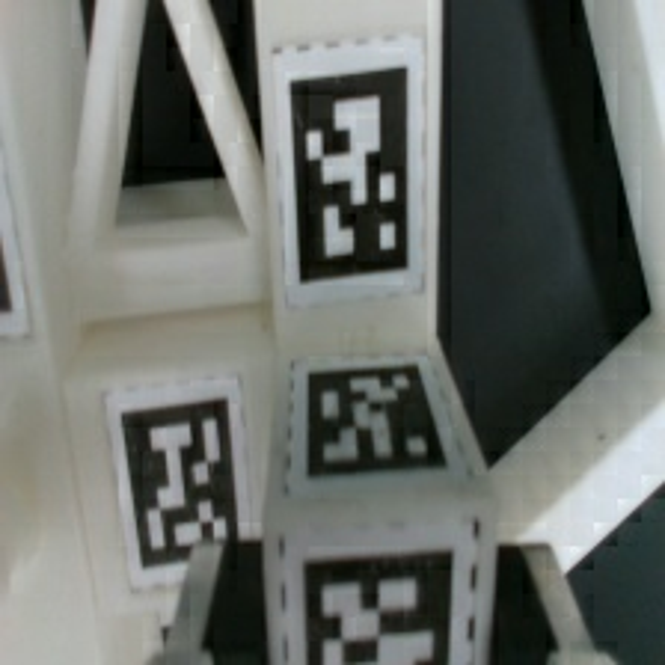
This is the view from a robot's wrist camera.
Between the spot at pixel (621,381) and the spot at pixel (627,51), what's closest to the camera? spot at pixel (627,51)
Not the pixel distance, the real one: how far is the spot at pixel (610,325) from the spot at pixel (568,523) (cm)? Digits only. 5.3
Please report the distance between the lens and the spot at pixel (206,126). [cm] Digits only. 17.3
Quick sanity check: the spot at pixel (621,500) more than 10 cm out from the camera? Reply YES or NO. YES.
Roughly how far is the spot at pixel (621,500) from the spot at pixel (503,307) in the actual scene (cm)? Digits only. 6.0
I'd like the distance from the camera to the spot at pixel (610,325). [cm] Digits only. 19.8
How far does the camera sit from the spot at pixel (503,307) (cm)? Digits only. 19.4
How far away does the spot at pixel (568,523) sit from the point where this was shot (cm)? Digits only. 18.3
